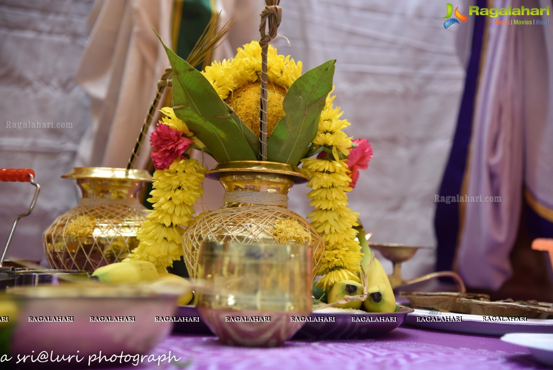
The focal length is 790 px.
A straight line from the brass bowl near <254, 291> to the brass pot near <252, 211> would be 17.0 centimeters long.
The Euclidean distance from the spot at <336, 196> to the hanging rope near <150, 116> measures 30.0 centimeters.
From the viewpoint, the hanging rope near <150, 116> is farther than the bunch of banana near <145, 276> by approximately 25.9 centimeters.
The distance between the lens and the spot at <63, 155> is 152.6 centimeters.
